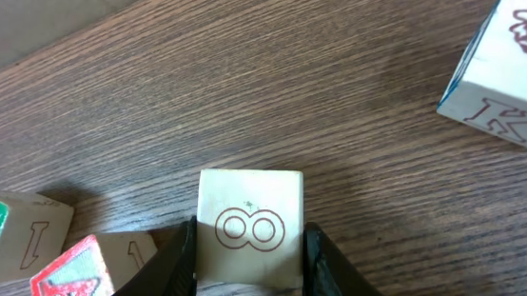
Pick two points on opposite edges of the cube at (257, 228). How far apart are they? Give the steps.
Real size ≈ 3.0 cm
Edges: (197, 227), (302, 230)
Apparent size = sqrt((302 - 197)^2 + (230 - 227)^2) = 105 px
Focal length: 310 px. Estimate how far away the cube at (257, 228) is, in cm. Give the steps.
Distance from the camera = focal length * real size / apparent size = 310 * 3.0 / 105 = 8.9 cm
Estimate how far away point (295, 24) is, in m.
0.137
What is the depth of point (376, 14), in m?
0.127
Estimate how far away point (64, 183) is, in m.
0.151
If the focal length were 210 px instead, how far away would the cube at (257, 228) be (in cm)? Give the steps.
Distance from the camera = focal length * real size / apparent size = 210 * 3.0 / 105 = 6.0 cm
